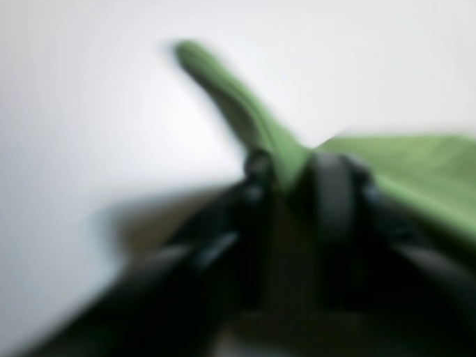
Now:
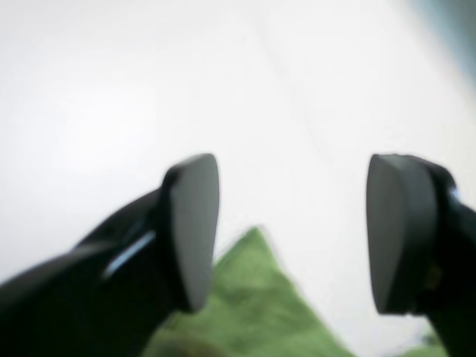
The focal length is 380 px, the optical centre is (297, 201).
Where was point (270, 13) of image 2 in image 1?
out of view
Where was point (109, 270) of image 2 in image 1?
on the gripper
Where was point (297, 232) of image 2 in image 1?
[433, 99]
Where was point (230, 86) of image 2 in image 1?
out of view
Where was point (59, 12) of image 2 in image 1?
out of view
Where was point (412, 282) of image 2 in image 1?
on the gripper
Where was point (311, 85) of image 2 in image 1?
out of view
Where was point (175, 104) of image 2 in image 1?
out of view
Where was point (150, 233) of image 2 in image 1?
on the gripper
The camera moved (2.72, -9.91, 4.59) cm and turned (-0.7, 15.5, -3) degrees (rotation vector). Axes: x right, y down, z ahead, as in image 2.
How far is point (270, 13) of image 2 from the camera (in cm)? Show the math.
Match in image 1: out of view, so can't triangulate
Estimated depth ≈ 30.3 cm
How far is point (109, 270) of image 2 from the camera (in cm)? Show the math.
Match in image 1: it moves with the camera, so can't triangulate
Estimated depth ≈ 7.1 cm
